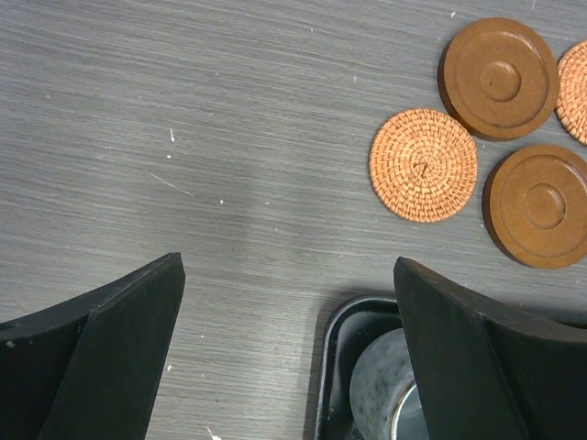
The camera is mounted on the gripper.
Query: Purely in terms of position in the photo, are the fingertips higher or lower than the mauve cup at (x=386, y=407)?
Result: Higher
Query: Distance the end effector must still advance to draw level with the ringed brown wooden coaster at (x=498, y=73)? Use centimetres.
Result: 22.2 centimetres
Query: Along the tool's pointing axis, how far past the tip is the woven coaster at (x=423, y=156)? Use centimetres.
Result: 15.5 centimetres
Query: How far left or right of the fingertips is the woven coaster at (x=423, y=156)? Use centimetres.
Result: 11.2 centimetres right
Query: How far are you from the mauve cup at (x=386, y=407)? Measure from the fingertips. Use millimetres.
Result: 124 millimetres
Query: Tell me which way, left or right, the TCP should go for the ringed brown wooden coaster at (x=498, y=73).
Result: Right
